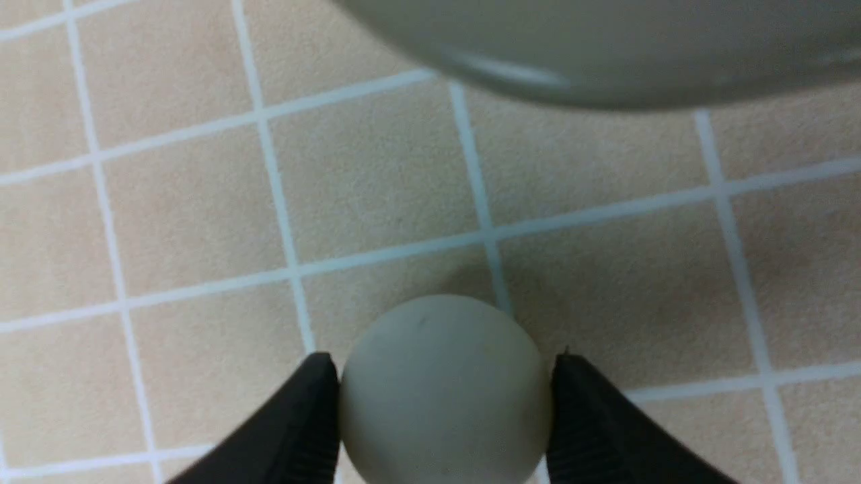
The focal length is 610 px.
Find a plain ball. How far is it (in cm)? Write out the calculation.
Pixel: (446, 409)
Opposite edges: (341, 389), (550, 389)
Span in the image = 550 - 341 = 209 px
Actual span ≈ 3.7 cm
Depth = focal length · actual span / span in the image = 610 · 3.7 / 209 = 10.8 cm
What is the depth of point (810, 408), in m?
0.119
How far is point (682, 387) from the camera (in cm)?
12.4
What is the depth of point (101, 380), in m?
0.155
